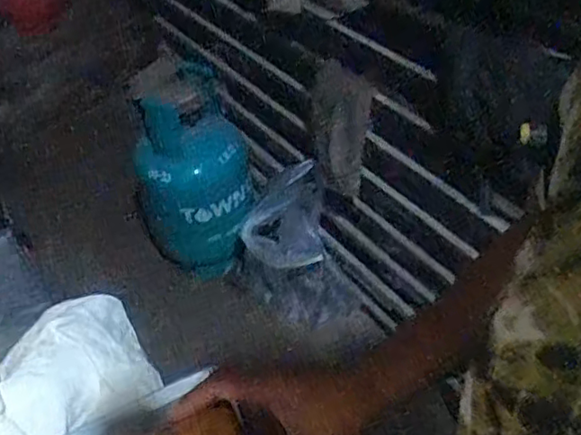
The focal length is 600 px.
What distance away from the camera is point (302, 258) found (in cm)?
137.5

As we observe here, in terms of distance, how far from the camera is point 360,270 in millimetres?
1486

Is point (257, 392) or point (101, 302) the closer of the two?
point (257, 392)

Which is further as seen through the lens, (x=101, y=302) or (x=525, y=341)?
(x=101, y=302)

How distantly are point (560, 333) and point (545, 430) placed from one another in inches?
1.68

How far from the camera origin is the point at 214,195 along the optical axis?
1443 millimetres

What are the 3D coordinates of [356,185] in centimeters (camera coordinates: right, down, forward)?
(14.6, -7.0, 131.6)

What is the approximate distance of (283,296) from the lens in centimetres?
152.7

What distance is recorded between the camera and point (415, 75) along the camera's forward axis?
1.021 meters

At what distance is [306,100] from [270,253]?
41.6cm

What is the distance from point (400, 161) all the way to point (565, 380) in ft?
2.876

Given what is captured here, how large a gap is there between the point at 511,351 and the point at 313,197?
1.062m

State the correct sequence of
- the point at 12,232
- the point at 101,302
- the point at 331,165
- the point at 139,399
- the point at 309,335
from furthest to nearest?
the point at 309,335 > the point at 331,165 > the point at 12,232 > the point at 101,302 > the point at 139,399

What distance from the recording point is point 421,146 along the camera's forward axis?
1095mm

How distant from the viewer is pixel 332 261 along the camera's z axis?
1.471 m

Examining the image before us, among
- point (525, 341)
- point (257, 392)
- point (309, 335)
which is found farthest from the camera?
point (309, 335)

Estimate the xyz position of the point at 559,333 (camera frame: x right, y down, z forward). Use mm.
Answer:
(120, 52, 266)

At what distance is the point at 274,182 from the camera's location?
1.344m

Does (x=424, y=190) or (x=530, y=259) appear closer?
(x=530, y=259)

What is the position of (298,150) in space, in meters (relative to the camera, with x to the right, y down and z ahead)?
(0.016, -0.141, 1.257)

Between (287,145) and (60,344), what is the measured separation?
2.542 feet

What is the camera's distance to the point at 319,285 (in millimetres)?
1500

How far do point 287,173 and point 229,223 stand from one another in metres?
0.251
